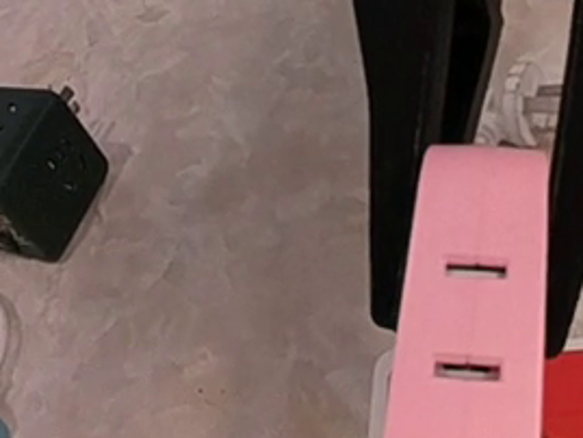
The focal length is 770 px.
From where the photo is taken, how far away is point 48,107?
0.326 m

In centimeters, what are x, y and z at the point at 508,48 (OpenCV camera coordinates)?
(9.7, -7.6, 32.9)

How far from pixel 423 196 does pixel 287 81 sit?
281 millimetres

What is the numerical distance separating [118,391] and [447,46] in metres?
0.231

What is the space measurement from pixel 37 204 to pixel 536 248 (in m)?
0.280

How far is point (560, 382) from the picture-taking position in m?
0.143

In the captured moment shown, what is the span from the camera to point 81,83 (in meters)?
0.425

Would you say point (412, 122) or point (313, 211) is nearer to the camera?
point (412, 122)

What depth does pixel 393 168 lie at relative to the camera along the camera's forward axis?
0.106 m

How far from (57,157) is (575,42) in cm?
28.0

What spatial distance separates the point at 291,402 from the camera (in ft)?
0.874

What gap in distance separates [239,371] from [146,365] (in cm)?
4.1

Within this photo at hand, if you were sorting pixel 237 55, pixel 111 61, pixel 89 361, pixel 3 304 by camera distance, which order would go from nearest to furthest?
1. pixel 89 361
2. pixel 3 304
3. pixel 237 55
4. pixel 111 61

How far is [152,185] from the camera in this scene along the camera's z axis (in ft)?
1.161

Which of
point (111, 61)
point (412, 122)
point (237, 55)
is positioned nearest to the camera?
point (412, 122)

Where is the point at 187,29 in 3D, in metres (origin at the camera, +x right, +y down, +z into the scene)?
(-0.060, -0.104, 0.420)

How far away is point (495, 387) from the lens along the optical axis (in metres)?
0.077

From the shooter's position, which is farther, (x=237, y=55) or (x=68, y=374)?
(x=237, y=55)

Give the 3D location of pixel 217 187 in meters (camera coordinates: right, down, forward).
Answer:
(-0.033, -0.014, 0.339)

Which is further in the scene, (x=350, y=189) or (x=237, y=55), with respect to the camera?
(x=237, y=55)

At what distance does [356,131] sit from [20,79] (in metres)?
0.234

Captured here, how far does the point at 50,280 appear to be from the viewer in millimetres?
341

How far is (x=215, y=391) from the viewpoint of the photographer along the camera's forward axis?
0.279 metres
